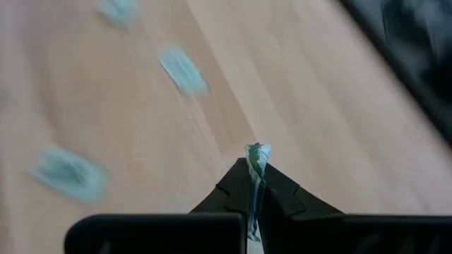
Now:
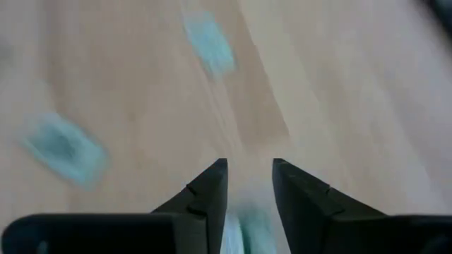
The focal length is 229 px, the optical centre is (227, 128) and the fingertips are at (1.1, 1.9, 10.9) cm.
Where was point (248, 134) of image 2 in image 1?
[223, 142]
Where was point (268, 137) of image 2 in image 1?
[240, 142]
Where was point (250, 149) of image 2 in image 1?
[226, 154]
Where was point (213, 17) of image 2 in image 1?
[181, 45]
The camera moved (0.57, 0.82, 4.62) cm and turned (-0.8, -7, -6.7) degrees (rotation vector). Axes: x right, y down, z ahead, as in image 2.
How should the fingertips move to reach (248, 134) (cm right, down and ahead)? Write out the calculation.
Match in image 1: (223, 142)
Lens distortion: small
Corrected for the turn = (223, 142) rotated by (0.8, 7, 6.7) degrees = (250, 140)
Shift in y = 140 − 134 = 6 px, too small to triangulate
Depth ≈ 21.0 cm
Right of the camera = (x − centre x) × depth ÷ focal length = (248 − 227) × 21.0 ÷ 229 = 1.9 cm
Down from the camera = (y − centre y) × depth ÷ focal length = (134 − 128) × 21.0 ÷ 229 = 0.6 cm
Offset = (right, down, depth) − fingertips = (1.9, 0.6, 21.0) − (1.1, 1.9, 10.9) = (0.8, -1.3, 10.1) cm
Is that point where the fingertips would close? no
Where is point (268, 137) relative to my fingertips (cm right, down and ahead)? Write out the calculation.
Match in image 1: (240, 142)
Lens distortion: small
Corrected for the turn = (240, 142) rotated by (0.8, 7, 6.7) degrees = (267, 142)
Shift in y = 142 − 137 = 5 px, too small to triangulate
Depth ≈ 21.3 cm
Right of the camera = (x − centre x) × depth ÷ focal length = (268 − 227) × 21.3 ÷ 229 = 3.8 cm
Down from the camera = (y − centre y) × depth ÷ focal length = (137 − 128) × 21.3 ÷ 229 = 0.8 cm
Offset = (right, down, depth) − fingertips = (3.8, 0.8, 21.3) − (1.1, 1.9, 10.9) = (2.7, -1.1, 10.4) cm
Is that point where the fingertips would close? no
